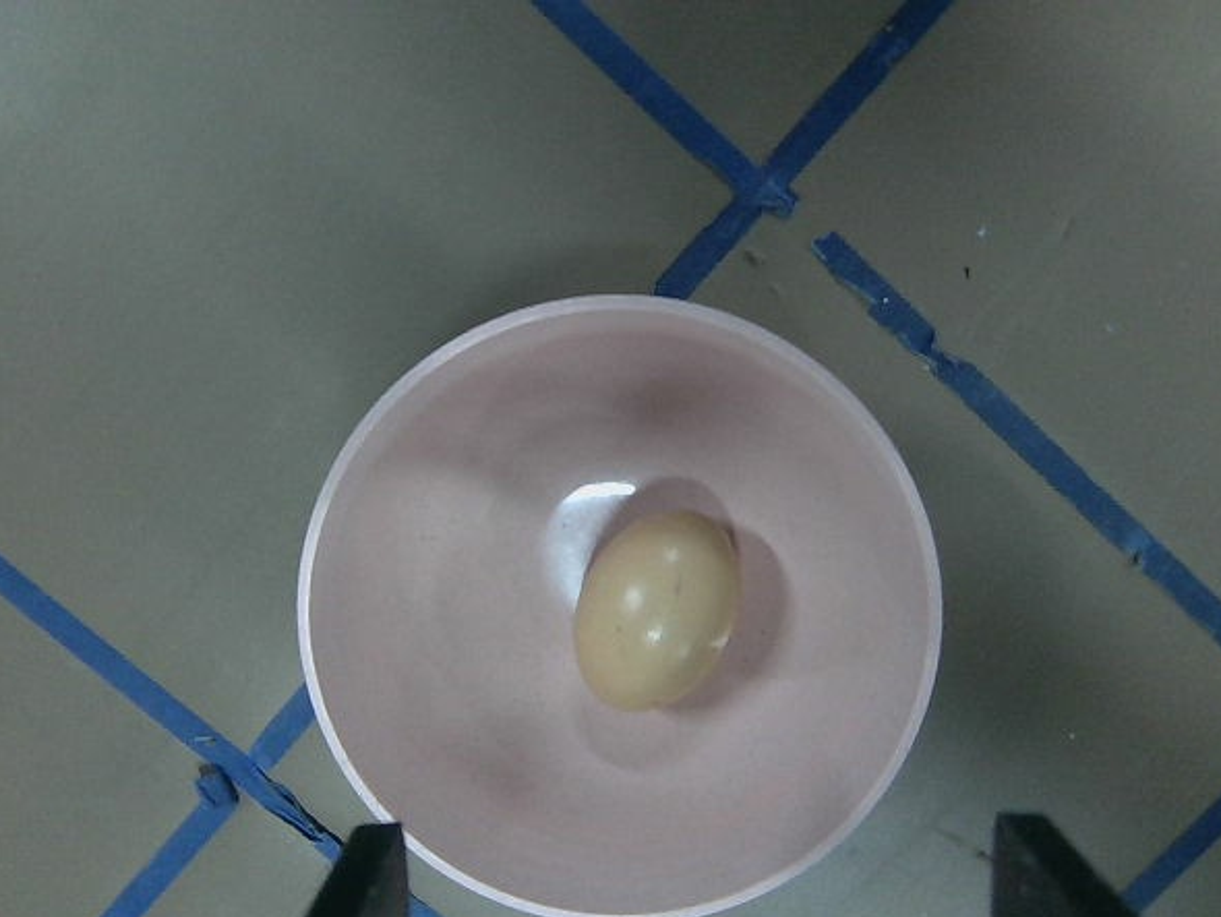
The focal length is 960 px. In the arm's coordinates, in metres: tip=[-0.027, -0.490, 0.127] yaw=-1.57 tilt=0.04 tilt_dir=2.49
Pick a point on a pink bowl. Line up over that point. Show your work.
Pink bowl: pixel (568, 419)
Spot straight below the gripper: (674, 672)
Gap right in the picture ≈ -0.028 m
Gap up in the picture ≈ 0.065 m
Picture right, in the arm's axes = (cos(yaw), sin(yaw)) = (cos(-1.57), sin(-1.57)) = (0.001, -1.000)
Picture up, in the arm's axes = (-sin(yaw), cos(yaw)) = (1.000, 0.001)
Move = gap right * picture right + gap up * picture up = -0.028 * (0.001, -1.000) + 0.065 * (1.000, 0.001) = (0.065, 0.028) m
Target = tip + move = (-0.027, -0.490) + (0.065, 0.028) = (0.038, -0.462) m
Length of the move = sqrt(0.065^2 + 0.028^2) = 0.071 m
Lined up already (within 0.02 m)? 0.071 >= 0.02, so no
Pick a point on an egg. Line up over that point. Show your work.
Egg: pixel (657, 609)
Spot straight below the gripper: (674, 672)
Gap right in the picture ≈ -0.004 m
Gap up in the picture ≈ 0.016 m
Picture right, in the arm's axes = (cos(yaw), sin(yaw)) = (cos(-1.57), sin(-1.57)) = (0.001, -1.000)
Picture up, in the arm's axes = (-sin(yaw), cos(yaw)) = (1.000, 0.001)
Move = gap right * picture right + gap up * picture up = -0.004 * (0.001, -1.000) + 0.016 * (1.000, 0.001) = (0.016, 0.004) m
Target = tip + move = (-0.027, -0.490) + (0.016, 0.004) = (-0.011, -0.486) m
Length of the move = sqrt(0.016^2 + 0.004^2) = 0.016 m
Lined up already (within 0.02 m)? 0.016 < 0.02, so yes
